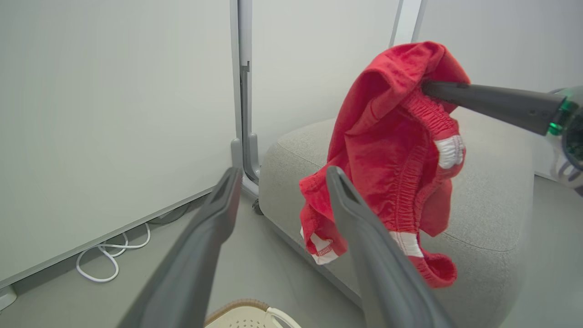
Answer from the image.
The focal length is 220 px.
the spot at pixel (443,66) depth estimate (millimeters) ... 151
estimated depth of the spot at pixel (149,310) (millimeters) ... 49
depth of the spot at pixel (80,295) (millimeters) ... 518
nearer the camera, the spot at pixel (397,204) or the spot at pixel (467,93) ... spot at pixel (467,93)
